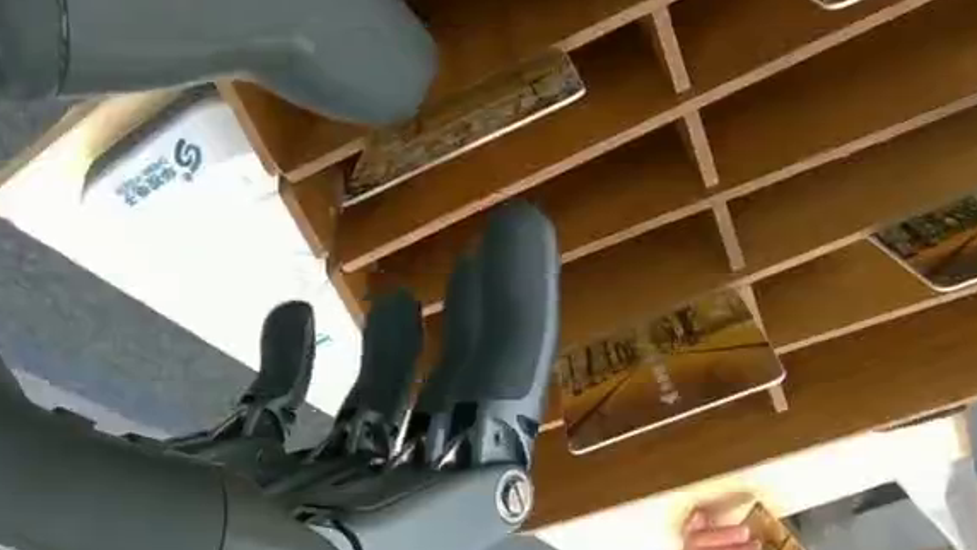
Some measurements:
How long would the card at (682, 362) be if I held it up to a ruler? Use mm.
50 millimeters
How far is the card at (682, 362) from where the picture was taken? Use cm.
17.8 centimeters
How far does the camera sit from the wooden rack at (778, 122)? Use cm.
18.1 centimeters
